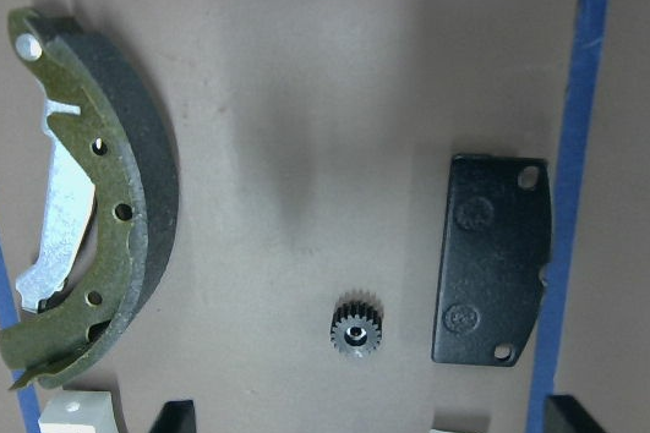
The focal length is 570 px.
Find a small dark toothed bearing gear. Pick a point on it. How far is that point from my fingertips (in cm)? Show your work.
Where the fingertips would meet: pixel (365, 409), depth ≈ 16.0 cm
Small dark toothed bearing gear: pixel (355, 333), depth ≈ 24.1 cm
Ahead = object depth - fingertip depth = 24.1 - 16.0 = 8.1 cm
Right of the fingertips ≈ 0.2 cm
Down from the fingertips ≈ -0.4 cm
Distance = √(ahead² + right² + down²) = √(8.1² + 0.2² + (-0.4)²) = 8.1 cm
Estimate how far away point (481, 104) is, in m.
0.209
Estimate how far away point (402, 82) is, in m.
0.209
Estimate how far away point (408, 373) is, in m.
0.252
